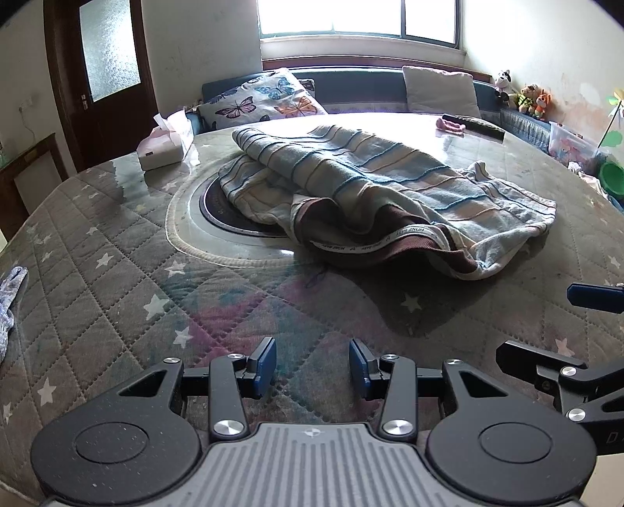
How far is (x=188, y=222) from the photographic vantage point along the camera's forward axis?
0.303m

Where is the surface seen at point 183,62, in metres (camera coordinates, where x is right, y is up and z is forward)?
(-0.889, 1.440, 1.437)

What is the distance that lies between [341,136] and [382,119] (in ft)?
0.795

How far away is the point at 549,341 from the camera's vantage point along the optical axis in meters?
0.165

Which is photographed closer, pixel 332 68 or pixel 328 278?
pixel 328 278

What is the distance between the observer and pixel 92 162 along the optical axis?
1.792m

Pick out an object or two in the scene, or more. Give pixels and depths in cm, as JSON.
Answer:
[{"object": "striped towel", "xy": [374, 194], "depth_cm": 22.0}, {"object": "quilted table cover", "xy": [117, 296], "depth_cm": 22.2}, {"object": "round inset", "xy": [218, 218], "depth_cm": 30.6}, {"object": "tissue box", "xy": [166, 144], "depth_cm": 42.3}]

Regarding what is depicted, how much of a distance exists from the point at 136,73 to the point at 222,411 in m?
2.669

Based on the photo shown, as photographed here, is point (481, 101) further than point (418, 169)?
Yes

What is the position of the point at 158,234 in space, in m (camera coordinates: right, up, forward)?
(-0.174, 0.044, 0.289)

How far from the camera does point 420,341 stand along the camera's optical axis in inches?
7.06

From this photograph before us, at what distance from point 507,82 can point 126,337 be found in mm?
2823

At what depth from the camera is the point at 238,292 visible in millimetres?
219

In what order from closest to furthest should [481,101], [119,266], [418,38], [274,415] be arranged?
[274,415], [119,266], [481,101], [418,38]

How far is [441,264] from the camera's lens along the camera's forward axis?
19.1cm

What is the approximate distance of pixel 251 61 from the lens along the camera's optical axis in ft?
5.122

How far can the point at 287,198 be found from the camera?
0.293 m

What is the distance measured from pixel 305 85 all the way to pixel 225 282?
181.0 cm
